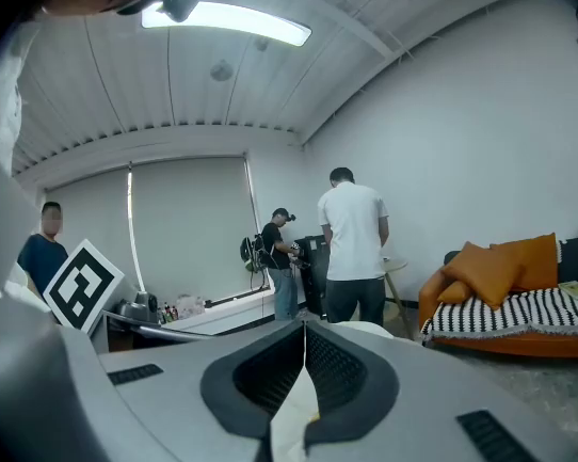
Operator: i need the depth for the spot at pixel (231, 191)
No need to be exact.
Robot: 2.31 metres.
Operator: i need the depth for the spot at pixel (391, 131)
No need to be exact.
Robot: 1.38 metres.
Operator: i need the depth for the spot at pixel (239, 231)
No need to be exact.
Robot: 2.29 metres.
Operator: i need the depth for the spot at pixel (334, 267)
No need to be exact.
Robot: 0.89 metres.
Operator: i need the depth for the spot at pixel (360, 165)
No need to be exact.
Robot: 1.83 metres.
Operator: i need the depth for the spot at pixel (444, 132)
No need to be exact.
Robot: 0.92 metres.
